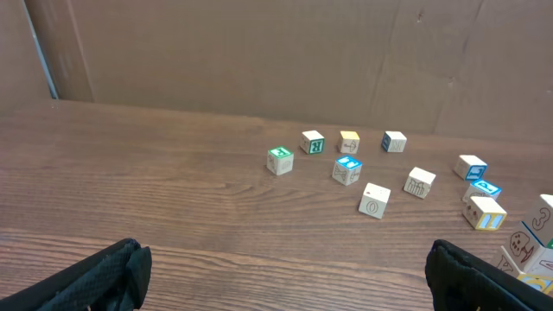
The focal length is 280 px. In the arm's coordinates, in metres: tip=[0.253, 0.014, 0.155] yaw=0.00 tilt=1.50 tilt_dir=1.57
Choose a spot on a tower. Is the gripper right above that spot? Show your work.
Tower: pixel (534, 249)
Going straight down, the gripper lands: below the image
Error right in the image ≈ 0.217 m
Error up in the image ≈ 0.092 m
Image right, in the arm's axes = (cos(yaw), sin(yaw)) = (cos(0.00), sin(0.00)) = (1.000, 0.000)
Image up, in the arm's axes = (-sin(yaw), cos(yaw)) = (0.000, 1.000)
Move = error right × image right + error up × image up = 0.217 × (1.000, 0.000) + 0.092 × (0.000, 1.000) = (0.217, 0.092) m
Target = tip + move = (0.253, 0.014) + (0.217, 0.092) = (0.470, 0.106) m
Distance to move = √(0.217² + 0.092²) = 0.236 m
Lined up (within 0.02 m)? 0.236 ≥ 0.02, so no
